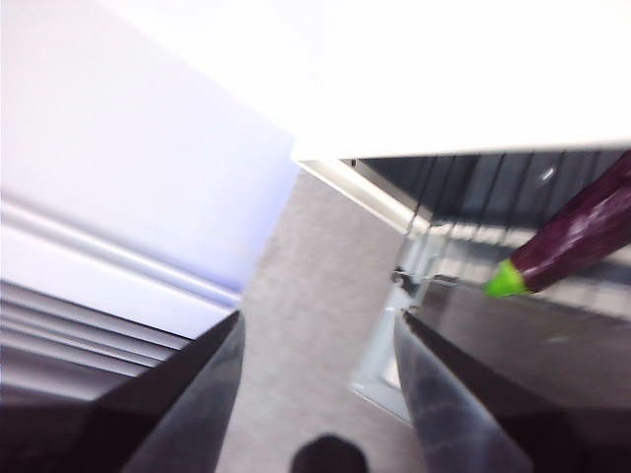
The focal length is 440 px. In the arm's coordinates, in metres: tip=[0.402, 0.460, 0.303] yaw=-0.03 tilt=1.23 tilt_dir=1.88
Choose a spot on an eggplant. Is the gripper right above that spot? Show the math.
Eggplant: at (590, 227)
Spot straight below the gripper: below the image
Error right in the image ≈ 0.066 m
Error up in the image ≈ 0.100 m
Image right, in the arm's axes = (cos(yaw), sin(yaw)) = (cos(-0.03), sin(-0.03)) = (1.000, -0.030)
Image up, in the arm's axes = (-sin(yaw), cos(yaw)) = (0.030, 1.000)
Move = error right * image right + error up * image up = 0.066 * (1.000, -0.030) + 0.100 * (0.030, 1.000) = (0.069, 0.098) m
Goal = tip + move = (0.402, 0.460) + (0.069, 0.098) = (0.471, 0.558) m
Distance to move = sqrt(0.069^2 + 0.098^2) = 0.120 m
Lined up (within 0.02 m)? 0.120 >= 0.02, so no
